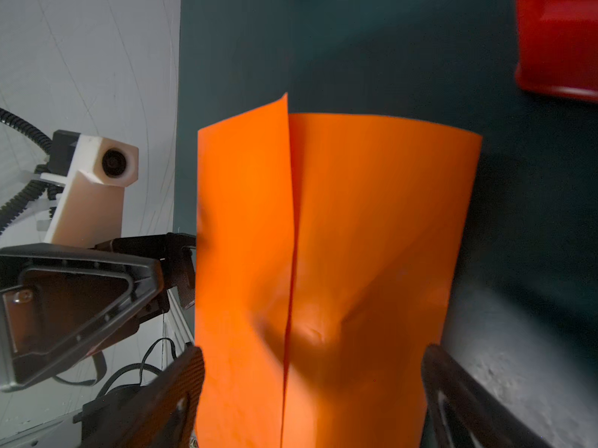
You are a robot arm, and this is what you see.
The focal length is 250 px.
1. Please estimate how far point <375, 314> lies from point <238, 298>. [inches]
distance from point <375, 314> to point <238, 298> is roughly 2.7 in
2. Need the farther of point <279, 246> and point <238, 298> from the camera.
For point <279, 246> versus point <238, 298>, the deeper object is point <238, 298>.
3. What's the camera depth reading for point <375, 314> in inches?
The camera is separated from point <375, 314> by 3.6 in.
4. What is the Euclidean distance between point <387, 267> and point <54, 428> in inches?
The distance of point <387, 267> from point <54, 428> is about 17.6 in.
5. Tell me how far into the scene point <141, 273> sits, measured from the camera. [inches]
Measured from the camera, point <141, 273> is 6.0 in away.
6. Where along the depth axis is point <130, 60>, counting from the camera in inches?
The distance between the lens and point <130, 60> is 20.2 in.
